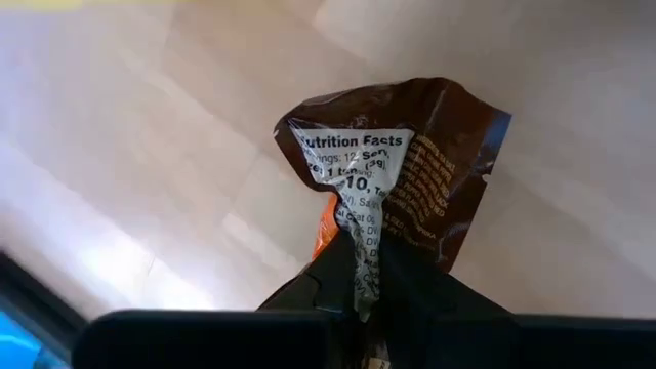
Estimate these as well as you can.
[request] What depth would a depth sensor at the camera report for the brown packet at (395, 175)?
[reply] About 0.086 m.
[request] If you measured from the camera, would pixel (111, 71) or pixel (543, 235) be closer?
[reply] That's pixel (543, 235).
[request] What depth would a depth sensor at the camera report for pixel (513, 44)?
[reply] The depth is 0.089 m.
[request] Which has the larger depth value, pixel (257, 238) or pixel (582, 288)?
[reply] It would be pixel (257, 238).
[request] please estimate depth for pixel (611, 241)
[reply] Close to 0.098 m.
